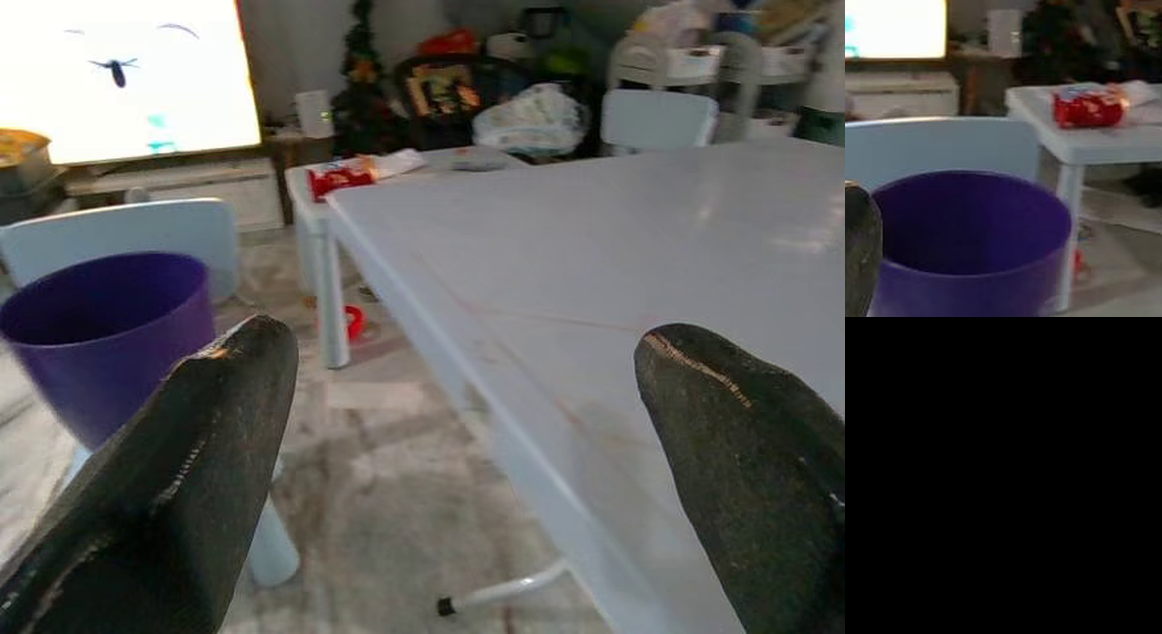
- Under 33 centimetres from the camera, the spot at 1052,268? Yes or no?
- no
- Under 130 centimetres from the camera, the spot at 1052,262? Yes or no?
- yes
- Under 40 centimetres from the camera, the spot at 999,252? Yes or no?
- no
